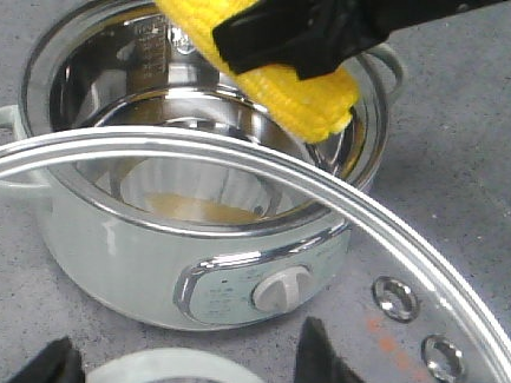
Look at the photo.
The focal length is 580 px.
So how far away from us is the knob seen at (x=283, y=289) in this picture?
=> 13.7 inches.
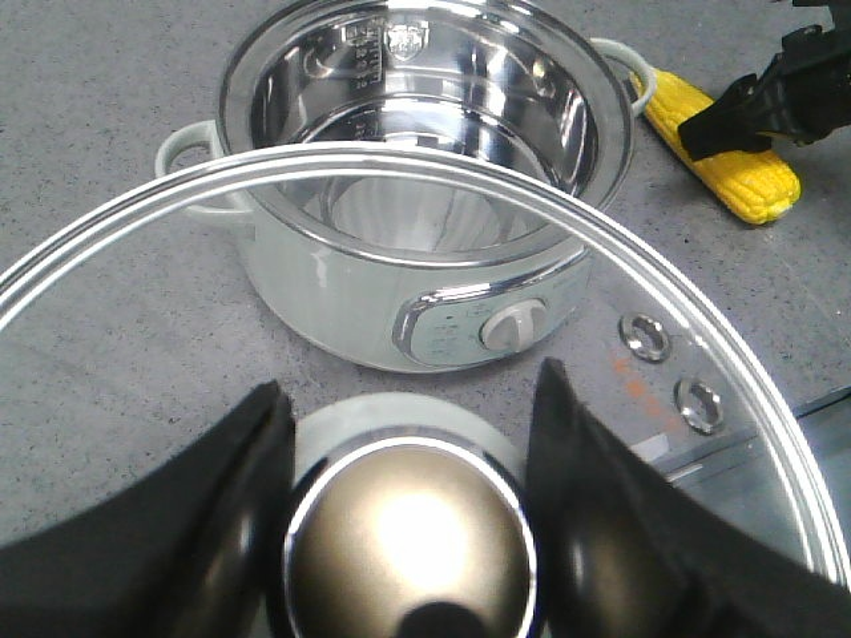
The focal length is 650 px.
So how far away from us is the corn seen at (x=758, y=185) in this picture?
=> 19.4 inches.
